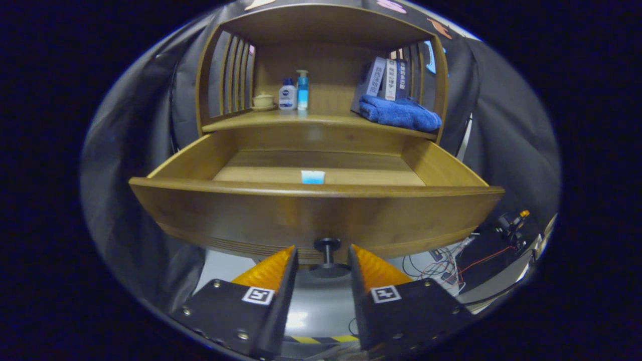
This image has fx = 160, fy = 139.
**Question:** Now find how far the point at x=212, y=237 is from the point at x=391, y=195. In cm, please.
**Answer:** Roughly 20.1 cm.

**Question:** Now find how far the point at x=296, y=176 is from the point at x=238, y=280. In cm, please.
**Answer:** Roughly 27.1 cm.

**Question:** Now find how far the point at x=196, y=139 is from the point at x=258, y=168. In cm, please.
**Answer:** Roughly 49.6 cm.

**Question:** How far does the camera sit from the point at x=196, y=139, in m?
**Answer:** Approximately 0.530 m.

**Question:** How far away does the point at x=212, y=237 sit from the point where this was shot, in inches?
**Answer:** It's roughly 6.1 in from the lens.

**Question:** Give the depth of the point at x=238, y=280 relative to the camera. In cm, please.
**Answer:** Around 7.7 cm.

